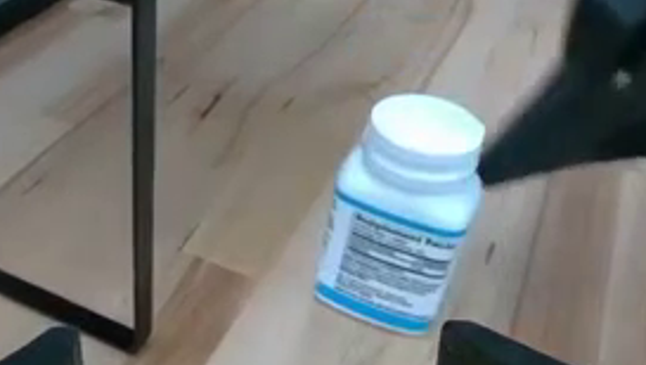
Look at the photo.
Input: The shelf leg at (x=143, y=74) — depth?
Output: The shelf leg at (x=143, y=74) sits about 0.220 meters away.
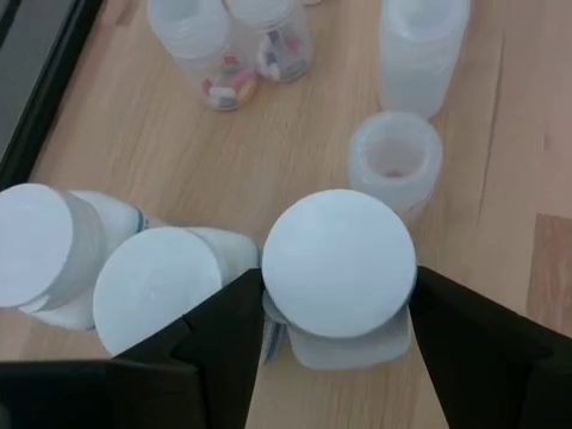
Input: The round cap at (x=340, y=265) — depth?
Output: The round cap at (x=340, y=265) sits about 0.099 meters away.
